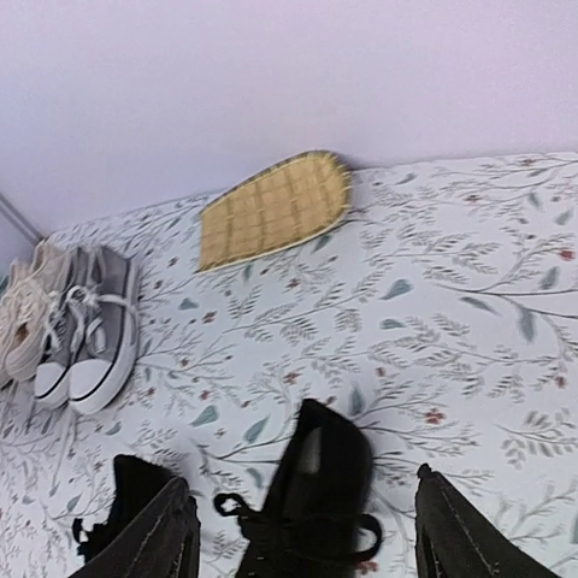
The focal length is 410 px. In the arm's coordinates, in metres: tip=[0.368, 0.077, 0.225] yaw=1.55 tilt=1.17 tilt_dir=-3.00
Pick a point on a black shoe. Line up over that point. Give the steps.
Black shoe: at (302, 535)
Where the gripper would land: (418, 540)
Gap right in the picture ≈ -0.065 m
Gap up in the picture ≈ 0.008 m
Picture right, in the arm's axes = (cos(yaw), sin(yaw)) = (cos(1.55), sin(1.55)) = (0.021, 1.000)
Picture up, in the arm's axes = (-sin(yaw), cos(yaw)) = (-1.000, 0.021)
Move = gap right × picture right + gap up × picture up = -0.065 × (0.021, 1.000) + 0.008 × (-1.000, 0.021) = (-0.009, -0.065) m
New position = tip + move = (0.368, 0.077) + (-0.009, -0.065) = (0.359, 0.012) m
Length of the move = √((-0.009)² + (-0.065)²) = 0.066 m
Already lined up (within 0.02 m)? 0.066 ≥ 0.02, so no
